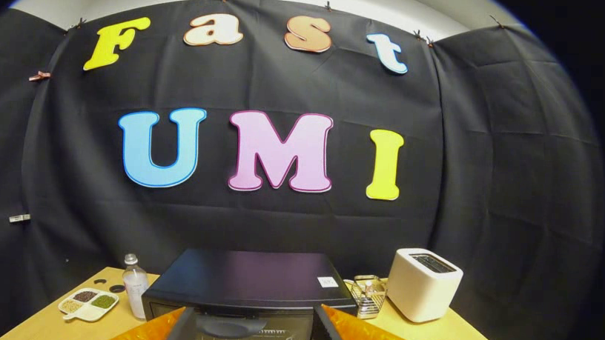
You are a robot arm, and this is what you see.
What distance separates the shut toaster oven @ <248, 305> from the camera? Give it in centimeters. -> about 26.6 centimeters
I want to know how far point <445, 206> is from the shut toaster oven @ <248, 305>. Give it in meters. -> about 1.015 meters
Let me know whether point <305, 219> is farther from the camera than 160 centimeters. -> no
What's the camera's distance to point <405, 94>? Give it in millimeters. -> about 992 millimeters
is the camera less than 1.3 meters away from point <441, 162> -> yes
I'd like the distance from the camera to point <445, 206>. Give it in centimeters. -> about 96.8 centimeters
